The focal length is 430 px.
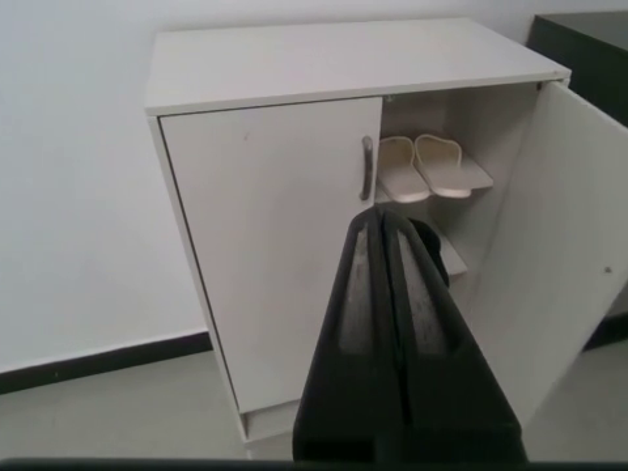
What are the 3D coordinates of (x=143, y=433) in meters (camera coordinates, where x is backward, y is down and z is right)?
(-1.070, 0.487, -0.417)

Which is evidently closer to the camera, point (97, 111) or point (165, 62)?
point (165, 62)

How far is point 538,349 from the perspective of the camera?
730 mm

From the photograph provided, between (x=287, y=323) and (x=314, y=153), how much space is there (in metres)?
0.343

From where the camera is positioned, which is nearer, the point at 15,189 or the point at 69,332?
the point at 15,189

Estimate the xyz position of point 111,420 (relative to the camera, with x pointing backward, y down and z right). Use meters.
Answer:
(-1.092, 0.462, -0.501)

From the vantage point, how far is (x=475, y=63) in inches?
23.05

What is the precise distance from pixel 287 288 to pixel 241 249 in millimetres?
121

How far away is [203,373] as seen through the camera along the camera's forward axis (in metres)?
1.177

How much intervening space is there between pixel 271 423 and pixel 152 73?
0.832m

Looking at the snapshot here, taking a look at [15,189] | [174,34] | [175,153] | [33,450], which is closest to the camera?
[175,153]

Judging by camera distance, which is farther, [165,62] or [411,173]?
[411,173]

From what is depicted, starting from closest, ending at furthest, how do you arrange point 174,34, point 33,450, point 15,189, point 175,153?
point 175,153, point 174,34, point 15,189, point 33,450

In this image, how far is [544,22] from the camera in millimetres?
813

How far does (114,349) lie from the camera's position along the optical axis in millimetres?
1144

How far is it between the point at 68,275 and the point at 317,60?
0.739 m

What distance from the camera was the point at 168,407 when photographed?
1113 millimetres

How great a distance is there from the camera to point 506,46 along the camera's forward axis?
25.45 inches

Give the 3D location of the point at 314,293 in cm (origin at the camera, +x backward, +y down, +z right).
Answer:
(-73.9, 10.1, 0.2)

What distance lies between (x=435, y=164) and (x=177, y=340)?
817 millimetres

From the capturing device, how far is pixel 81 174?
837mm

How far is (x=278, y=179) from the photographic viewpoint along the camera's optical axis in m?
0.573

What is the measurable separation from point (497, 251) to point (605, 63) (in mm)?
372
